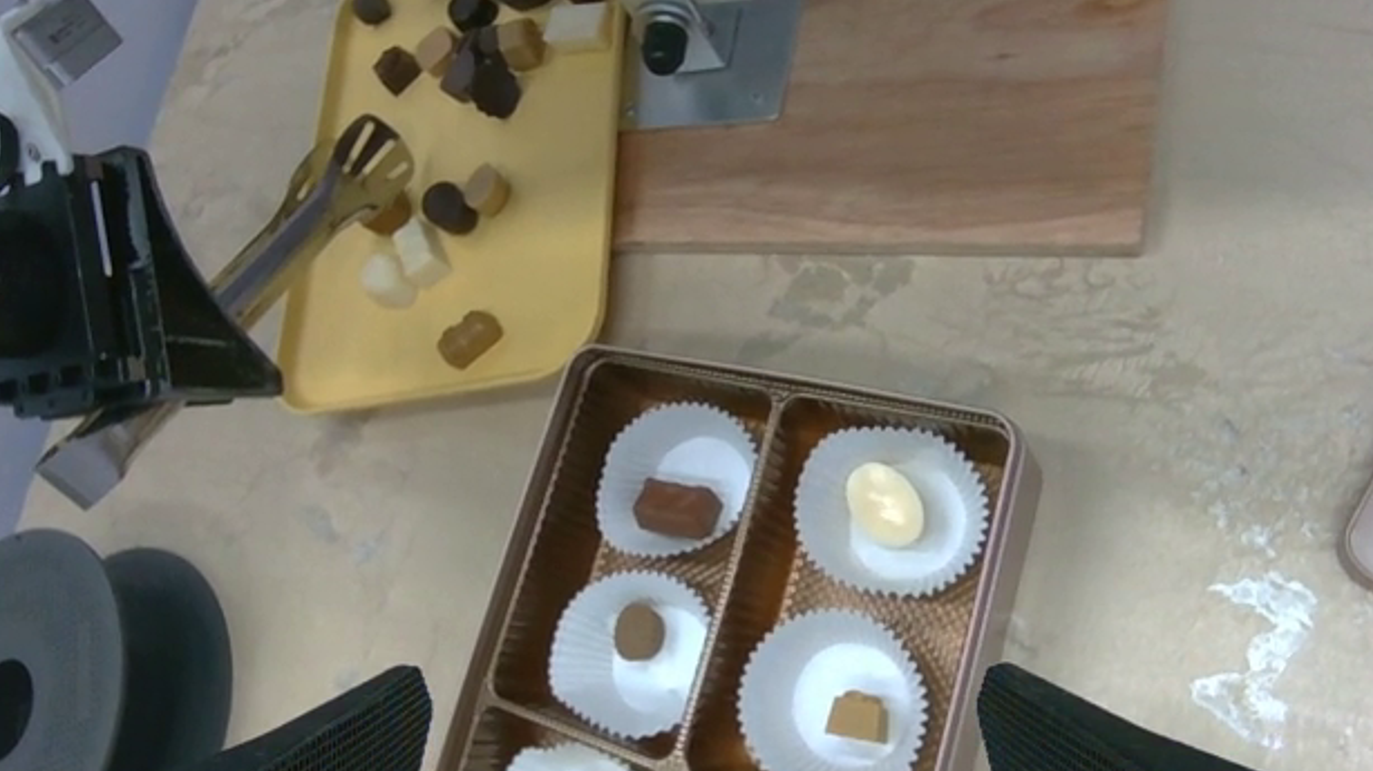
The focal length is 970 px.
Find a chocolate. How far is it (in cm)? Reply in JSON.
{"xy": [678, 508], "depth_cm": 42.9}
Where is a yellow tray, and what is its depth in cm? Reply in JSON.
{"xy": [363, 360], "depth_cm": 54.6}
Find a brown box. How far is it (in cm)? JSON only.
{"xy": [759, 584], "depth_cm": 39.8}
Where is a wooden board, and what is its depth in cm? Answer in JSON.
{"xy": [962, 139], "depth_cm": 43.3}
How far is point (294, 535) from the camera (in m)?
0.554
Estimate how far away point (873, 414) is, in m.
0.388
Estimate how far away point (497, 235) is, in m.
0.527
